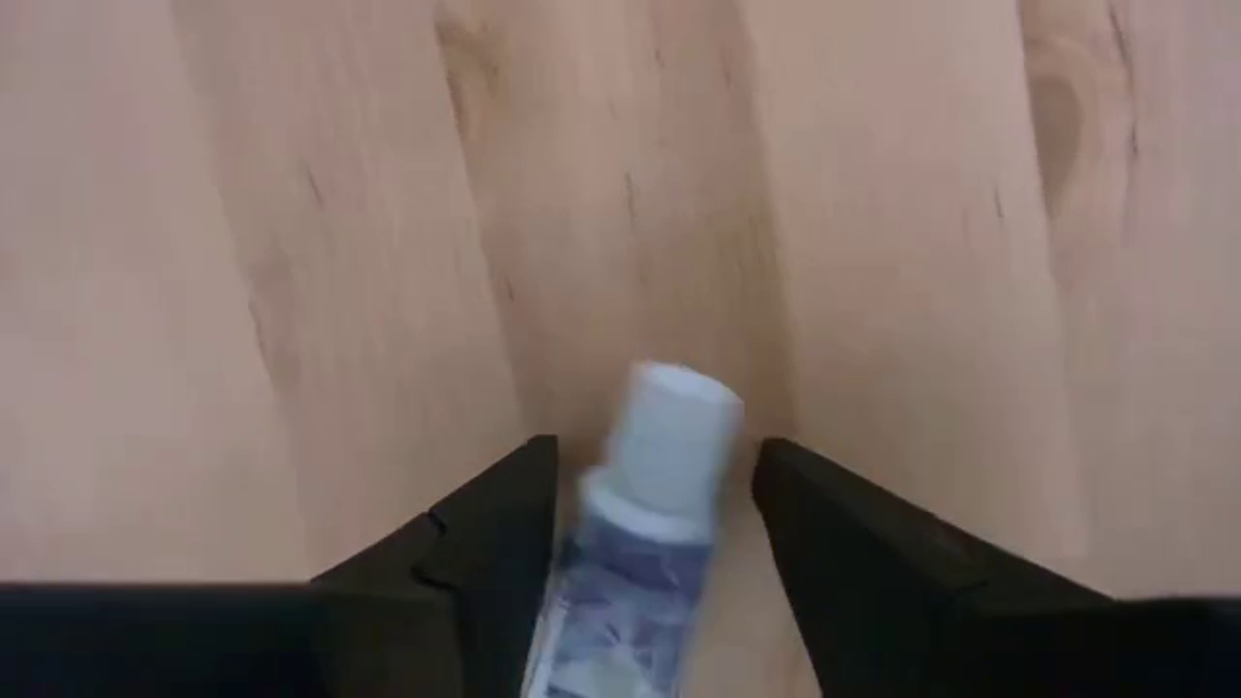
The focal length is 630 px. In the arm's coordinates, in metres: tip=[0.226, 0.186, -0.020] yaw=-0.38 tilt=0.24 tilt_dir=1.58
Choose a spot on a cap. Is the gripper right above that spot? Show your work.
Cap: pixel (669, 417)
Spot straight below the gripper: (676, 459)
Error right in the image ~ -0.002 m
Error up in the image ~ 0.012 m
Image right, in the arm's axes = (cos(yaw), sin(yaw)) = (cos(-0.38), sin(-0.38)) = (0.929, -0.371)
Image up, in the arm's axes = (-sin(yaw), cos(yaw)) = (0.371, 0.929)
Move = error right * image right + error up * image up = -0.002 * (0.929, -0.371) + 0.012 * (0.371, 0.929) = (0.003, 0.012) m
Goal = tip + move = (0.226, 0.186) + (0.003, 0.012) = (0.229, 0.198) m
Length of the move = sqrt(0.003**2 + 0.012**2) = 0.012 m
Lined up (within 0.02 m)? 0.012 < 0.02, so yes
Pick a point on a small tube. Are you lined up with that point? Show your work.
Small tube: pixel (650, 495)
Spot straight below the gripper: (676, 459)
Error right in the image ~ -0.004 m
Error up in the image ~ 0.000 m
Image right, in the arm's axes = (cos(yaw), sin(yaw)) = (cos(-0.38), sin(-0.38)) = (0.929, -0.371)
Image up, in the arm's axes = (-sin(yaw), cos(yaw)) = (0.371, 0.929)
Move = error right * image right + error up * image up = -0.004 * (0.929, -0.371) + 0.000 * (0.371, 0.929) = (-0.004, 0.001) m
Goal = tip + move = (0.226, 0.186) + (-0.004, 0.001) = (0.222, 0.187) m
Length of the move = sqrt((-0.004)**2 + 0.001**2) = 0.004 m
Lined up (within 0.02 m)? 0.004 < 0.02, so yes
